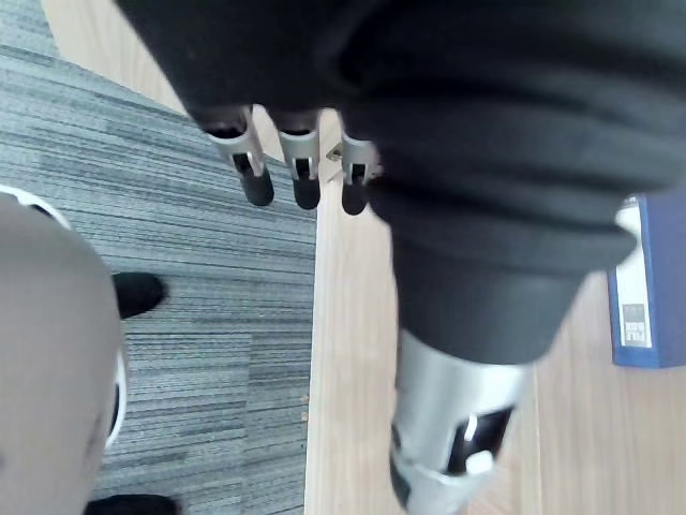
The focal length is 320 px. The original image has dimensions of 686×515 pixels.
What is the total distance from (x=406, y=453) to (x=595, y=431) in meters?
0.29

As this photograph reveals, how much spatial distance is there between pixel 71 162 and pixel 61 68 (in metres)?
0.14

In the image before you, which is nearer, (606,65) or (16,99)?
(606,65)

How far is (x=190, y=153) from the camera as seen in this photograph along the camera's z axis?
0.56 metres

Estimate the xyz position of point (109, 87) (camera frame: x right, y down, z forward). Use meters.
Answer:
(-0.382, -0.282, 0.509)

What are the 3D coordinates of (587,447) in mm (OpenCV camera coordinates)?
(195, 150, 264)

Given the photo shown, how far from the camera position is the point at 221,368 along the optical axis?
544 millimetres

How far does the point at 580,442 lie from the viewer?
0.851 ft

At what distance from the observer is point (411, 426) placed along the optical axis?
73 mm

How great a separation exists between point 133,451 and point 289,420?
238 mm

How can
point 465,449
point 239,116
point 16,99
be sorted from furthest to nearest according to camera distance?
point 16,99
point 239,116
point 465,449

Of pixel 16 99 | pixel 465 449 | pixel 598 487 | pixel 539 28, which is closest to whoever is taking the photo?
pixel 539 28

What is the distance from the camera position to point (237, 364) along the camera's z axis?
0.56m

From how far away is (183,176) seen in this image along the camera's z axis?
548 mm

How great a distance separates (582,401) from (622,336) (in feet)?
0.24

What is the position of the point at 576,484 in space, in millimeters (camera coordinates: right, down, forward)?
(178, 173, 253)

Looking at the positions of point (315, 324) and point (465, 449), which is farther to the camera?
point (315, 324)

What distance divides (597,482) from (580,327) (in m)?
0.13

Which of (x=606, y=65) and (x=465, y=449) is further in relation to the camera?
(x=465, y=449)

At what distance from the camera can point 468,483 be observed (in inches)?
2.99

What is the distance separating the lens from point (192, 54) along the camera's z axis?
0.07 metres

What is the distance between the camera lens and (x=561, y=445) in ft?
0.81

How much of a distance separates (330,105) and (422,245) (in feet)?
0.13
